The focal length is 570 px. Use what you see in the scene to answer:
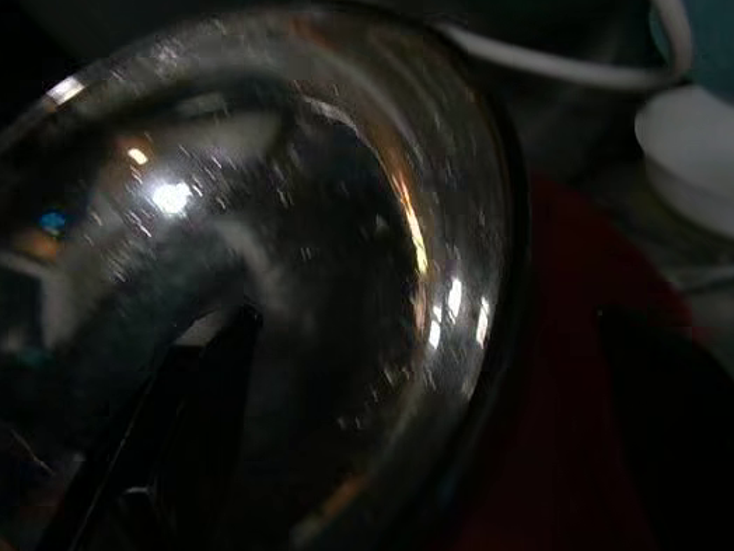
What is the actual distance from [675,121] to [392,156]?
35.4 centimetres

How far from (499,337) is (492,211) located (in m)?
0.026

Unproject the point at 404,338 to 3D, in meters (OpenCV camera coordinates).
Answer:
(0.008, 0.013, 0.122)

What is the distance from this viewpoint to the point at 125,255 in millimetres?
173

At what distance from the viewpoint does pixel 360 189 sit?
145 mm

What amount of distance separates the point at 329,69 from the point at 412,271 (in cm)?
5.8

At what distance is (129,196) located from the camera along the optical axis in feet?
0.572

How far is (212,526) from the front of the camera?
83mm

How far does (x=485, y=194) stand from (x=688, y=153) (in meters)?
0.351

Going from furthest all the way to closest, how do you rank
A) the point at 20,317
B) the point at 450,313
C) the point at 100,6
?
the point at 100,6 > the point at 20,317 > the point at 450,313

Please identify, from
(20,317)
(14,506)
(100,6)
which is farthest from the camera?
(100,6)

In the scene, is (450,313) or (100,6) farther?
(100,6)

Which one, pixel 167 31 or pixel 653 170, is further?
pixel 653 170

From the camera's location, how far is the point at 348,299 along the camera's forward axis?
142 mm

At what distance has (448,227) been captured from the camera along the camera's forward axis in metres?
0.120

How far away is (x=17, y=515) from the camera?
0.139 metres

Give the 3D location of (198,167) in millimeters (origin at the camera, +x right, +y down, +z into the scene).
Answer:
(-50, -32, 170)

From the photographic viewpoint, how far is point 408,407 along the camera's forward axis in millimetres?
107

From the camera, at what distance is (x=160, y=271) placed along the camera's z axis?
170mm

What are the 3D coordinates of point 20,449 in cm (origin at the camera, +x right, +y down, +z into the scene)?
(-9.0, 4.5, 15.2)

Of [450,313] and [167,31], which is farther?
[167,31]

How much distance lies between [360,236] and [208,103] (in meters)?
0.065
